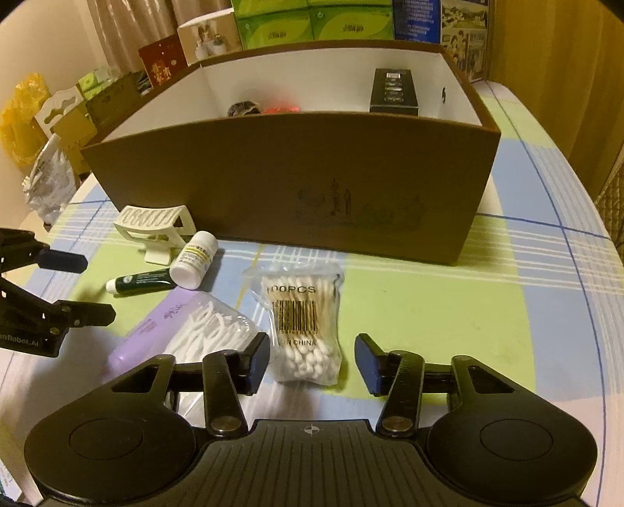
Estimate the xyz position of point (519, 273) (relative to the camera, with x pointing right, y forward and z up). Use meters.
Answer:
(0.173, 0.196, -0.003)

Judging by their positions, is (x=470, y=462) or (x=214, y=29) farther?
(x=214, y=29)

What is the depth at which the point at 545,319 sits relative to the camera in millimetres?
169

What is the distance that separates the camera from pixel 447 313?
18.9cm

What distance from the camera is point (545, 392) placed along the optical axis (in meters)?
0.138

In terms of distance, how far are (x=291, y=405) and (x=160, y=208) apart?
0.674 ft

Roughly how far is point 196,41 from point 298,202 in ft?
1.588

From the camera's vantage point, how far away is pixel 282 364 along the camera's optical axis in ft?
0.532

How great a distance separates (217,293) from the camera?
226mm

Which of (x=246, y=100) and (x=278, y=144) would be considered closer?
(x=278, y=144)

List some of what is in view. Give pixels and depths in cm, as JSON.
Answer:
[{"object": "cotton swab bag", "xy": [302, 321], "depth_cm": 16.9}, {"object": "brown box", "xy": [296, 187], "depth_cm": 18.7}, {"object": "black box", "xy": [394, 91], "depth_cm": 23.5}]

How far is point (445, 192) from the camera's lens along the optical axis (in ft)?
0.517

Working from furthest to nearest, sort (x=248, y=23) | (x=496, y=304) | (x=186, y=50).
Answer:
(x=186, y=50) → (x=248, y=23) → (x=496, y=304)

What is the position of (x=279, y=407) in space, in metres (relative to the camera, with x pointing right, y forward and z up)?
(-0.019, 0.165, -0.085)

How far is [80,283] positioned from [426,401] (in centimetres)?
35.2

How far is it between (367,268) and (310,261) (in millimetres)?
45

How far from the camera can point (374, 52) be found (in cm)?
27.7

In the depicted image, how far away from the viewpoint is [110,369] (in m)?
0.161
